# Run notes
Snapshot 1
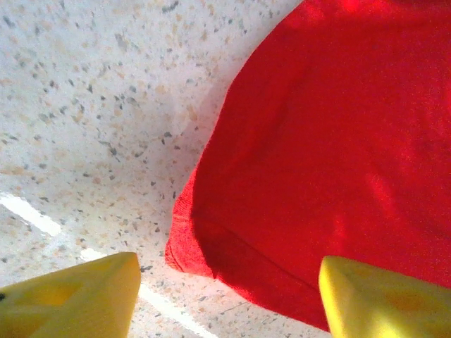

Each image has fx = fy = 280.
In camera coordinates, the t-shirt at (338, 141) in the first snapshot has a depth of 150mm.
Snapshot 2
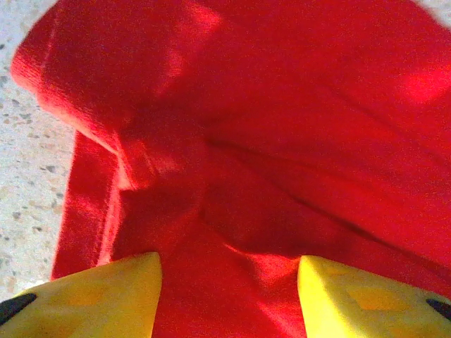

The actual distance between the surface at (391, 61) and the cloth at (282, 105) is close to 45mm.
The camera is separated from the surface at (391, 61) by 101mm.
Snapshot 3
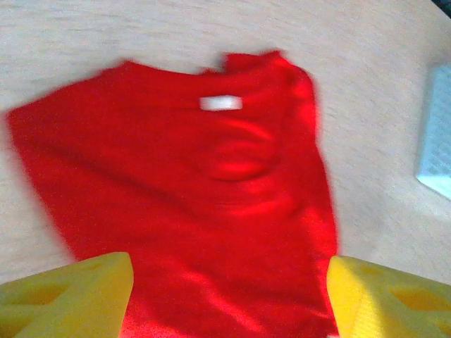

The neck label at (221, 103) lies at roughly 233mm from the camera.
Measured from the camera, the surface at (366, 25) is 365mm away.
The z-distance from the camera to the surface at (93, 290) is 69mm.
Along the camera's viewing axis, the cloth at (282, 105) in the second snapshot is 99mm out.
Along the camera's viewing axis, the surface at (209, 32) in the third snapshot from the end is 122mm out.
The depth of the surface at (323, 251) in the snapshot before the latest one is 102mm.
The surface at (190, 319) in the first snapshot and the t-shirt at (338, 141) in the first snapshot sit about 125mm from each other.
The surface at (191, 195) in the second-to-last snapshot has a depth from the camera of 94mm.
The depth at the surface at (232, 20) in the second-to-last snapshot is 93mm.
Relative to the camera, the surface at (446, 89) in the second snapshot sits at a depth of 103mm.
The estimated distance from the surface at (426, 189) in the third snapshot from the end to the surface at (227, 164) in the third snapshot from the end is 134mm.
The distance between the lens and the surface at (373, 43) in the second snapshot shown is 100mm.
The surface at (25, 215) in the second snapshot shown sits 95mm from the camera.
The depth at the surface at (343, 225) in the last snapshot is 327mm.
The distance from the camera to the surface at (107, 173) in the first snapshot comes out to 120mm.
